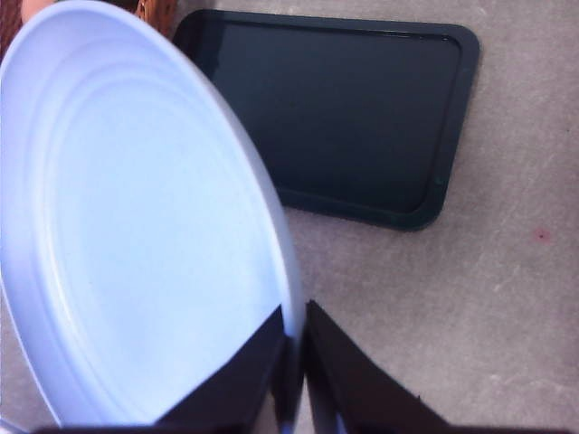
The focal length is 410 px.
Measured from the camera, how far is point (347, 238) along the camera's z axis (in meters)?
0.30

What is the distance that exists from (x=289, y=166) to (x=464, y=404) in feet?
0.67

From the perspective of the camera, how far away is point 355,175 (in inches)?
12.09

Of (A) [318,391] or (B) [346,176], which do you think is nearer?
(A) [318,391]

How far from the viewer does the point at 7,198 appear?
199 mm

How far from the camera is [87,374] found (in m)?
0.21

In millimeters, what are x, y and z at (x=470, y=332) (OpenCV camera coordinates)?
(112, 75, 264)

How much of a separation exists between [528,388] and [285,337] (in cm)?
22.2

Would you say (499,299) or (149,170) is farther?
(499,299)

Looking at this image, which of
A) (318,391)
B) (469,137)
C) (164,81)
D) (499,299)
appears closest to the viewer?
(318,391)

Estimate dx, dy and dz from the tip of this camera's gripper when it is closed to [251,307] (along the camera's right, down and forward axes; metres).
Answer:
(-0.016, 0.002, 0.014)

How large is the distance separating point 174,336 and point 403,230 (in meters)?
0.18

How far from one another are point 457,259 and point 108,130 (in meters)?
0.23

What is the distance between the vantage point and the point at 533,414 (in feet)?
0.80

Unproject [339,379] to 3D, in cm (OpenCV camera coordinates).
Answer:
(0.8, 3.1, 7.8)

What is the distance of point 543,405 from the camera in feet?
0.80

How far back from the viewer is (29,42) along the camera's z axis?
0.15m

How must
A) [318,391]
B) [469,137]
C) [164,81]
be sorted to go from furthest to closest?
[469,137] > [164,81] > [318,391]

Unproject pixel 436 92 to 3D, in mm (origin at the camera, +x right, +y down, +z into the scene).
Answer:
(104, -92, 306)

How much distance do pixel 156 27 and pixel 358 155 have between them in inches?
8.43

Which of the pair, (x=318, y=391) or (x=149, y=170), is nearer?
(x=318, y=391)

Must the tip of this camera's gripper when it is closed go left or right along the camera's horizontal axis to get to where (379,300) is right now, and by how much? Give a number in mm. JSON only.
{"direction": "right", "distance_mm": 57}

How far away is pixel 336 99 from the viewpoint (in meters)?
0.33

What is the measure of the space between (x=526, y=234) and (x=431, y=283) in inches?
2.71

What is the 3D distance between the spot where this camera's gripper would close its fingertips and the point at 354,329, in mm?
173

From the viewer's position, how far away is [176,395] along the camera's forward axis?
17.5 centimetres

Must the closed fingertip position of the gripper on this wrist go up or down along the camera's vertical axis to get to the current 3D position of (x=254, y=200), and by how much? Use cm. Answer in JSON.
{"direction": "up", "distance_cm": 3.3}
